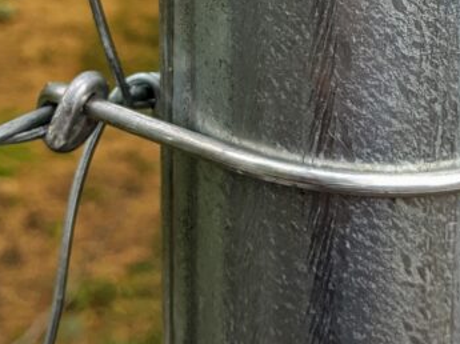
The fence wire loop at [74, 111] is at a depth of 22.0 cm.
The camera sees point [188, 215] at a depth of 22.1 cm.
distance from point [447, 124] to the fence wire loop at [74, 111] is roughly 5.2 cm
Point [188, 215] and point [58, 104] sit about 2.4 cm from each other.
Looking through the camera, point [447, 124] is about 21.9 cm away.
